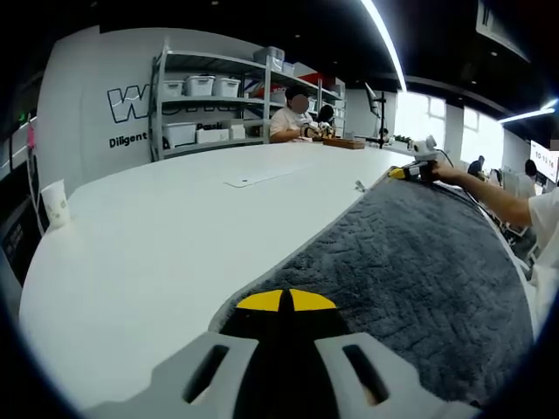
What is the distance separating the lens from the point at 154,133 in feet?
5.813

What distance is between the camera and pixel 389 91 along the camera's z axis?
14.443 ft

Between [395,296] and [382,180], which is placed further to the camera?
[382,180]

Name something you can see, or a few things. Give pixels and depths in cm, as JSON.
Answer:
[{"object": "grey towel", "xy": [410, 262], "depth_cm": 14.3}, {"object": "white table", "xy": [175, 236], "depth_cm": 18.4}]

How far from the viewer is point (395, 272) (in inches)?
5.26

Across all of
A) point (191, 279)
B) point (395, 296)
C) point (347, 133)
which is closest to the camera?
point (395, 296)

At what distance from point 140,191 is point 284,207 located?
0.326 metres

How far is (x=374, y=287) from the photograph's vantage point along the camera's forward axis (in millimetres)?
121

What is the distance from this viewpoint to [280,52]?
2169mm

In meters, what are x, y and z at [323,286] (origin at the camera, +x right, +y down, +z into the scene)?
(0.030, 0.057, 0.124)

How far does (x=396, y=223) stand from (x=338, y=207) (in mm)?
93

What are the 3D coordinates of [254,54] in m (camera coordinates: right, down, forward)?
(-0.467, -2.580, 2.256)

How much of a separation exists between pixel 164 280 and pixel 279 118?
1659 millimetres

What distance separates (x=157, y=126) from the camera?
54.32 inches

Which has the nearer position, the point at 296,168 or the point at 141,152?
the point at 296,168

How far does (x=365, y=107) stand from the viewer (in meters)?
5.046

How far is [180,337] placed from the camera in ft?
0.266

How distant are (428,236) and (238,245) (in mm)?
235
